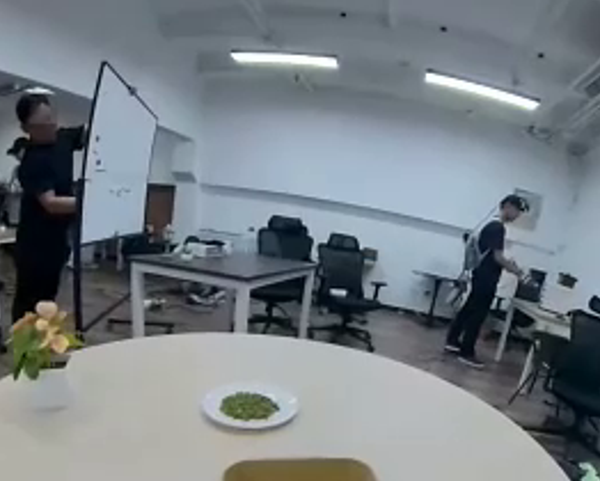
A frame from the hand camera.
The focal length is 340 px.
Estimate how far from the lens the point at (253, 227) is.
It's 581.8 cm away.
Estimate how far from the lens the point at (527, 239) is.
It's 442.9 cm away.
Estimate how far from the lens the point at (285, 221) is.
It's 386.7 cm away.
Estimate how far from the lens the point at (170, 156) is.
It's 618.2 cm away.
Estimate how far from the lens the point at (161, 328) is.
It's 335.6 cm away.
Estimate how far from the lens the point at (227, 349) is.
It's 81.3 cm away.
